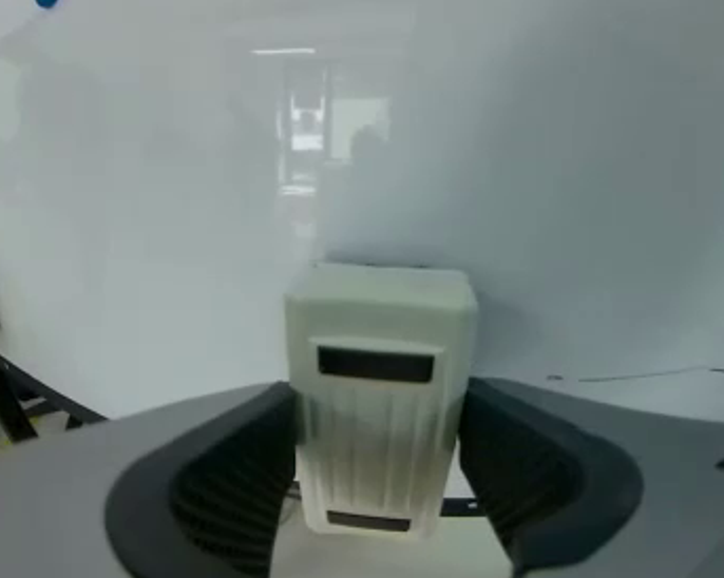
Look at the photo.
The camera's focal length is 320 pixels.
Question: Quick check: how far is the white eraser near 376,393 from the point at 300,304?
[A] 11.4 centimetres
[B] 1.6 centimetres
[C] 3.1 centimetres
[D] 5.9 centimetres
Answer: [C]

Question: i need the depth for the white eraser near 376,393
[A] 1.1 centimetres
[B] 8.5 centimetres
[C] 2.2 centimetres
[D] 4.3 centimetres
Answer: [B]

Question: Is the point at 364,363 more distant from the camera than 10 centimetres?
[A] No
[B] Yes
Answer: [A]

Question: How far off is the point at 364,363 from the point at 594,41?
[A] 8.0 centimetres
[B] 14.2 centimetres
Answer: [B]

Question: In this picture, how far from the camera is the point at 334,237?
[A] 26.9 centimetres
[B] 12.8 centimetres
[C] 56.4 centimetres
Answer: [B]

